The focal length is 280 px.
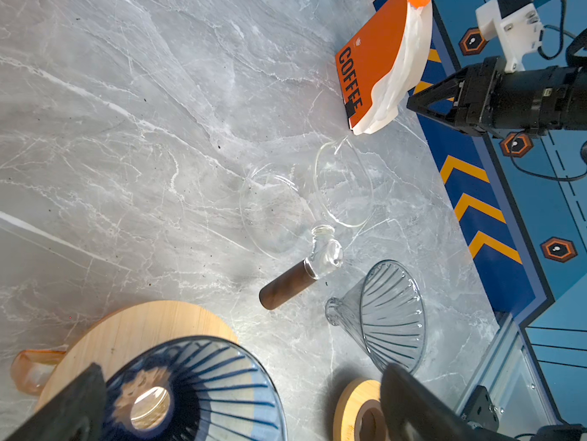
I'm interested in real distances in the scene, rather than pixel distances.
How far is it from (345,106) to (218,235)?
12.25 inches

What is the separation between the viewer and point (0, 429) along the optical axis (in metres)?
0.163

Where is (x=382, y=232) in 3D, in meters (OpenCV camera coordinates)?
(0.133, 0.018, 0.478)

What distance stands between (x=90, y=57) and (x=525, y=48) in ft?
1.523

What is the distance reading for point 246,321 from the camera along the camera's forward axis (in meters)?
0.298

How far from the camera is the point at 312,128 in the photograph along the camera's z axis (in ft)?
1.390

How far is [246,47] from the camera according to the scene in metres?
0.374

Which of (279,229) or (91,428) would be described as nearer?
(91,428)

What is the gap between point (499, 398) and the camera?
59.9 centimetres

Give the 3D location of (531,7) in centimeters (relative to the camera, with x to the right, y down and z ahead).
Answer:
(24.4, -20.9, 34.5)

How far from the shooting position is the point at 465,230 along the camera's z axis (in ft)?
2.343

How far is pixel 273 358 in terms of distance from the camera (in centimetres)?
31.2

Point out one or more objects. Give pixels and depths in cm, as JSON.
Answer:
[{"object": "blue dripper", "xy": [222, 391], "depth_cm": 14.8}, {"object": "orange packet", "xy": [372, 65], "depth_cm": 43.6}]

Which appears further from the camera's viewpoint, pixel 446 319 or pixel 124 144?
pixel 446 319

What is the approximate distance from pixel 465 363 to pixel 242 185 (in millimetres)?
493

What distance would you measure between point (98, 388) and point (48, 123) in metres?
0.237

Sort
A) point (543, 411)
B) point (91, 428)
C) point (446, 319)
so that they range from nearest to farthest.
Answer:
point (91, 428), point (446, 319), point (543, 411)

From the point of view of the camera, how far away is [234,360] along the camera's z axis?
133mm
